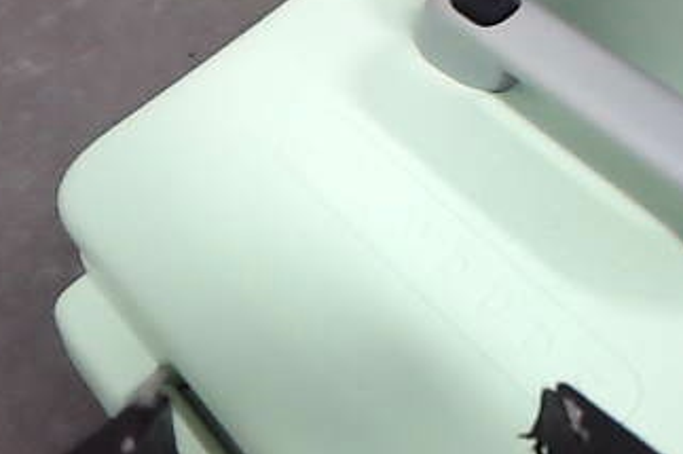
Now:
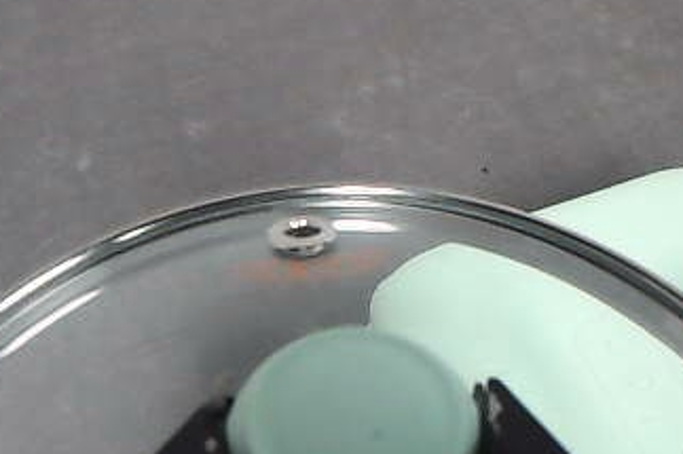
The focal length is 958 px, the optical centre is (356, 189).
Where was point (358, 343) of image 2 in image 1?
moved
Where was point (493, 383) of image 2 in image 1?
moved
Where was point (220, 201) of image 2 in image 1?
moved
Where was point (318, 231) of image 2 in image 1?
moved
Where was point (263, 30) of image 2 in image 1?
out of view
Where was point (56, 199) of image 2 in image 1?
out of view
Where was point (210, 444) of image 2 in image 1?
on the gripper
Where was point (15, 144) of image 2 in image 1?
out of view
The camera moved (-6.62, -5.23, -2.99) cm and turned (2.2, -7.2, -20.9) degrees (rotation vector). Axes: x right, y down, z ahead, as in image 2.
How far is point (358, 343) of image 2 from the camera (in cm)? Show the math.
Same point in image 1: it moved, so can't triangulate
Estimated depth ≈ 11.8 cm
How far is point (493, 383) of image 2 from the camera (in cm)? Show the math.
Same point in image 1: it moved, so can't triangulate
Estimated depth ≈ 11.7 cm
